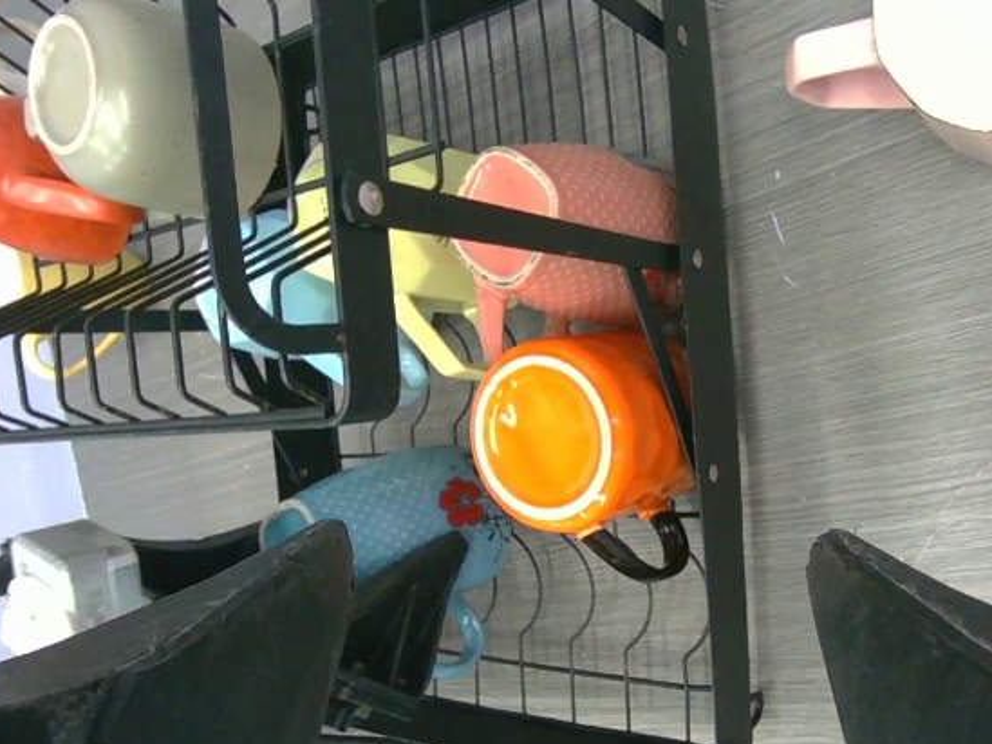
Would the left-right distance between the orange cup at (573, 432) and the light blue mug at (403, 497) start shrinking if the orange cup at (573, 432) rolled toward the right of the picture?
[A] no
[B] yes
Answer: A
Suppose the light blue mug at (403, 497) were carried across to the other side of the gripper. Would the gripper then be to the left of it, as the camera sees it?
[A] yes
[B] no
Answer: A
